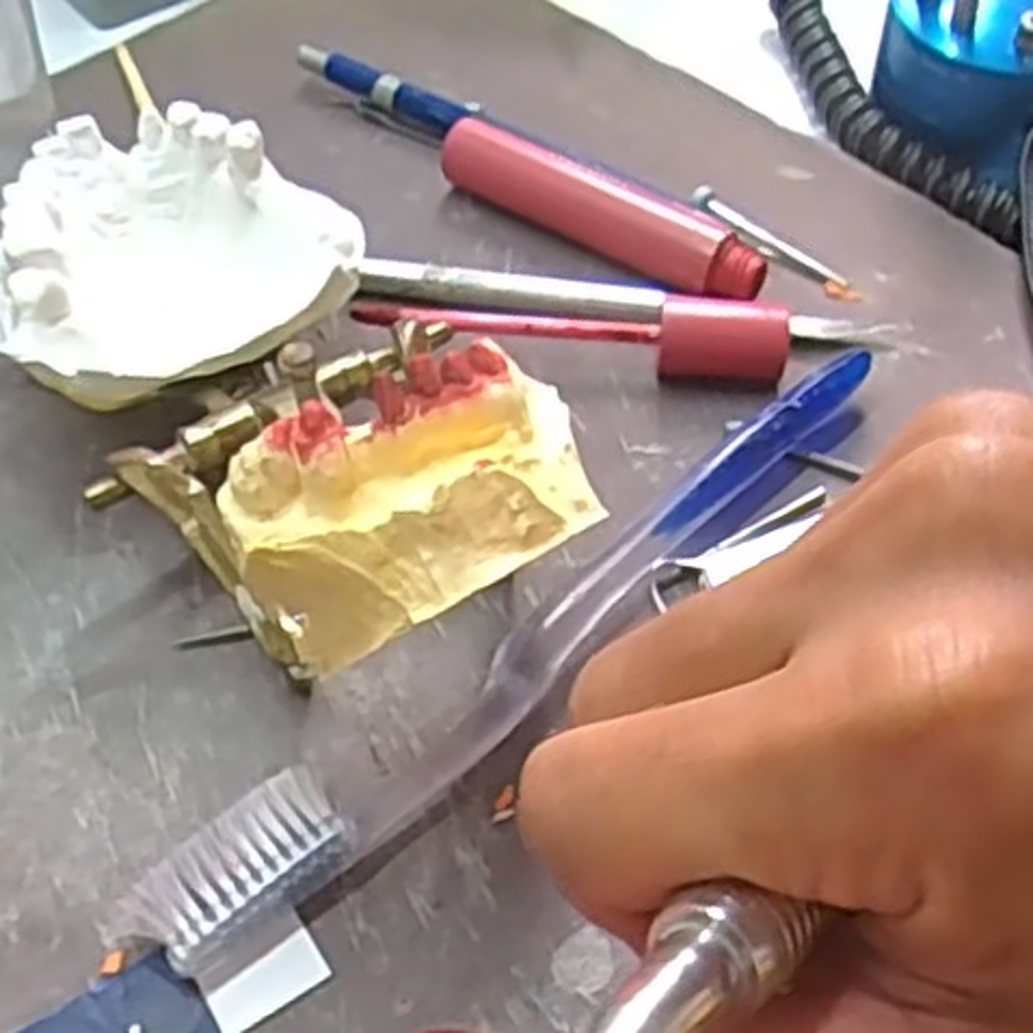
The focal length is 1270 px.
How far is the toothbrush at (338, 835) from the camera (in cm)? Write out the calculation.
Edges: (112, 938), (868, 371)
Physical size parallel to the image plane ≈ 18.5 cm
Apparent size = √((868 - 112)² + (938 - 371)²) = 945 px
Depth = focal length × physical size / apparent size = 1270 × 18.5 / 945 = 24.9 cm
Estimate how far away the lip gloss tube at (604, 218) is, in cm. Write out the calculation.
Edges: (442, 143), (763, 284)
Physical size parallel to the image plane ≈ 8.7 cm
Apparent size = √((763 - 442)² + (284 - 143)²) = 351 px
Depth = focal length × physical size / apparent size = 1270 × 8.7 / 351 = 31.5 cm
